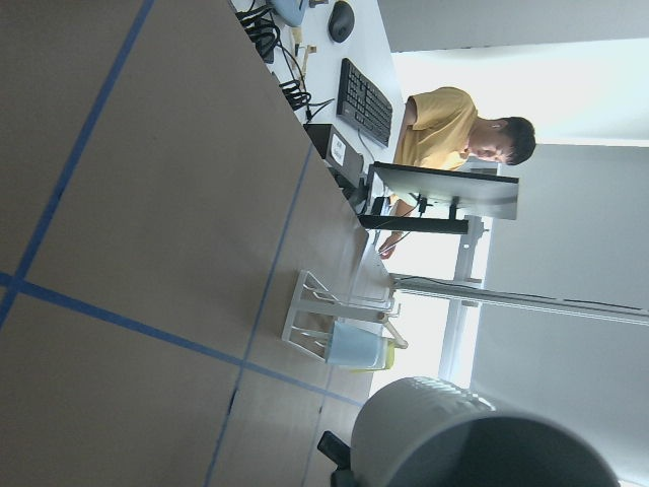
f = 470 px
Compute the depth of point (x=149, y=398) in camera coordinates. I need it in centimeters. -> 53.4 centimeters.
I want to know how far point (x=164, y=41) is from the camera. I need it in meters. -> I'd estimate 0.498 meters.
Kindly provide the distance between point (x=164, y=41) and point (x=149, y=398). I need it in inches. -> About 15.4 inches apart.
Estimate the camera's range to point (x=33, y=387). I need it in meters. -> Estimated at 0.400 meters.
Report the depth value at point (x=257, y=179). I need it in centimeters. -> Maybe 69.4 centimeters.
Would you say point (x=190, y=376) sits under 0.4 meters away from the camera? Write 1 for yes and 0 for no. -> 0
